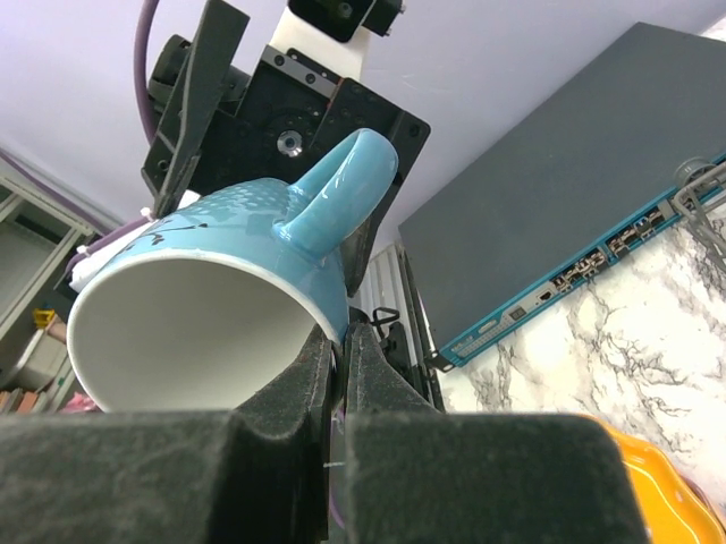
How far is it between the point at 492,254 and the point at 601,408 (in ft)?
0.716

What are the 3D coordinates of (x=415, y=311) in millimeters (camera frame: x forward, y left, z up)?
(669, -74, -54)

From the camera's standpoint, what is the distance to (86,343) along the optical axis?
131 millimetres

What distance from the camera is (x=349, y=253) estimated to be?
8.98 inches

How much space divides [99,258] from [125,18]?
350 millimetres

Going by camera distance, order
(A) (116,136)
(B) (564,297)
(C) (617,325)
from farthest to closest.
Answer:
(A) (116,136) > (B) (564,297) > (C) (617,325)

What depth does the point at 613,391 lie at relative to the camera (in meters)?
0.400

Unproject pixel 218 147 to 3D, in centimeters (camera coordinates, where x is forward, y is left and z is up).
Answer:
(25.9, 8.7, 7.5)

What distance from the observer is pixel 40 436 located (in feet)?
0.107

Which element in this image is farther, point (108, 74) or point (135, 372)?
point (108, 74)

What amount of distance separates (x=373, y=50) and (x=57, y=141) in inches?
19.30

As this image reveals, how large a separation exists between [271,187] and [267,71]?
0.432 ft

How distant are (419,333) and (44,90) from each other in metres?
0.629

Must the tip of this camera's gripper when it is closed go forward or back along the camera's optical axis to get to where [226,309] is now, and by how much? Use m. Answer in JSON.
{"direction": "forward", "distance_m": 0.022}

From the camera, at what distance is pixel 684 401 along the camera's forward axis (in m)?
0.356

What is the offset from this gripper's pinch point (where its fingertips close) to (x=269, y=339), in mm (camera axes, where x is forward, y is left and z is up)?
(27, 33, -6)

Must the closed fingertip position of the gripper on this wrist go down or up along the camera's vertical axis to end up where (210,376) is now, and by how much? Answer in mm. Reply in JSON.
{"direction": "down", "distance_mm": 19}

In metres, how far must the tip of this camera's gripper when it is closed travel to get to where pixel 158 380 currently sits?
0.069

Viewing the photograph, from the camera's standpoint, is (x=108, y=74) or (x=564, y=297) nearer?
(x=564, y=297)

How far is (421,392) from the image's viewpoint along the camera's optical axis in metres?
0.568

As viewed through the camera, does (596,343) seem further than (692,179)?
Yes

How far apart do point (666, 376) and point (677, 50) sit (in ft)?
1.298

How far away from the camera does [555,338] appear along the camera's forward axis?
0.473 meters

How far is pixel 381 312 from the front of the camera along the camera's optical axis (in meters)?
0.709

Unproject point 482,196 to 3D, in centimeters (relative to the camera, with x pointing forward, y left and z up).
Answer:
(63.2, -16.5, 11.2)

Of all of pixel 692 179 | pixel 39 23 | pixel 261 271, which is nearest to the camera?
pixel 261 271

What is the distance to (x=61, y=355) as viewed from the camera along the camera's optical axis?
215.0 cm
